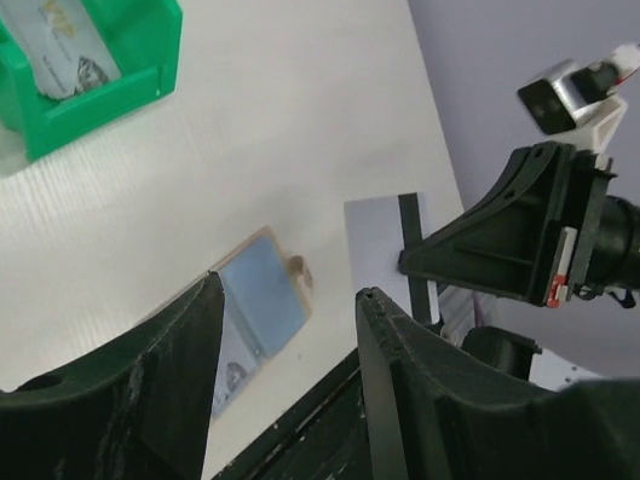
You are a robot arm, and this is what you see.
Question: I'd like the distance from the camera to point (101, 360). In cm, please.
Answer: Close to 8.6cm.

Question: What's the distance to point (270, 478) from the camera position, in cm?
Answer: Point (270, 478) sits about 42.3cm away.

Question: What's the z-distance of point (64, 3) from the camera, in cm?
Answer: Roughly 32.2cm.

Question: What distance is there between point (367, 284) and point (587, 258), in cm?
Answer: 13.1cm or so.

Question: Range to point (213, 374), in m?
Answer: It's about 0.134m away.

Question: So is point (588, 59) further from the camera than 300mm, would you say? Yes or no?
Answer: Yes

